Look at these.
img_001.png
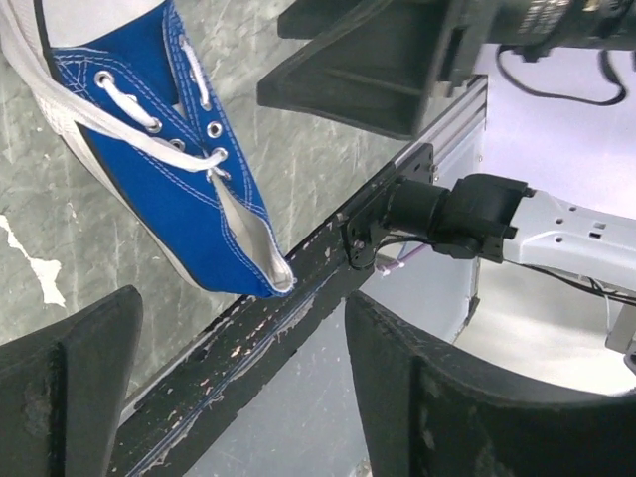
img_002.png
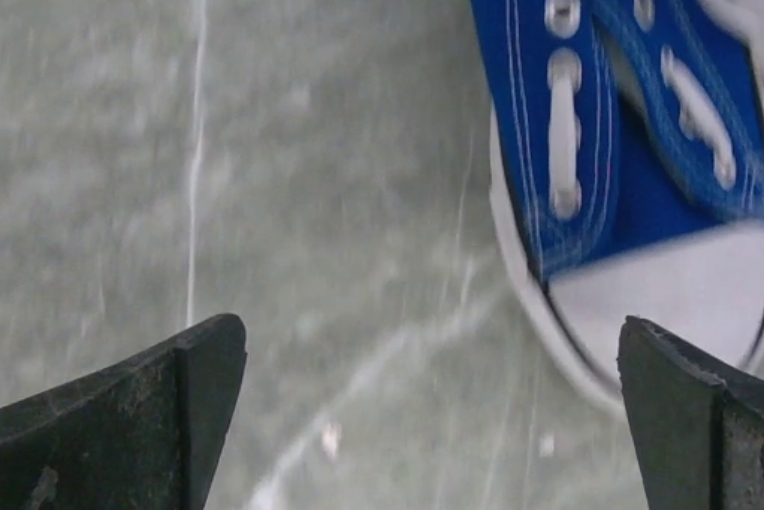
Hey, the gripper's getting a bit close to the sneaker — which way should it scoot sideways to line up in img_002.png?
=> Right.
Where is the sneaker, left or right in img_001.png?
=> Left.
